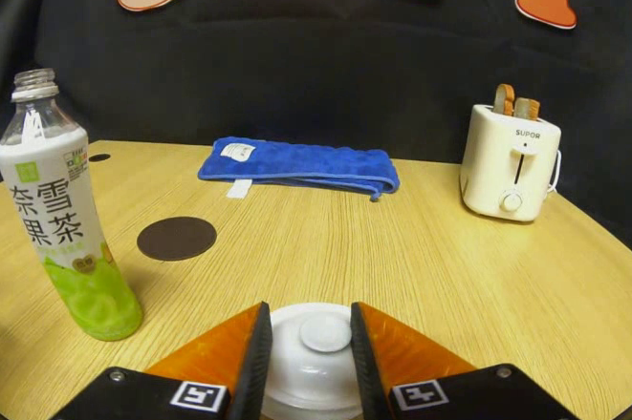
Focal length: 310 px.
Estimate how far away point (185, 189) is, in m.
0.462
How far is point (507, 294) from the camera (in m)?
0.232
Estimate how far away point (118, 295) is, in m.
0.164
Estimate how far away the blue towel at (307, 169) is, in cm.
55.2
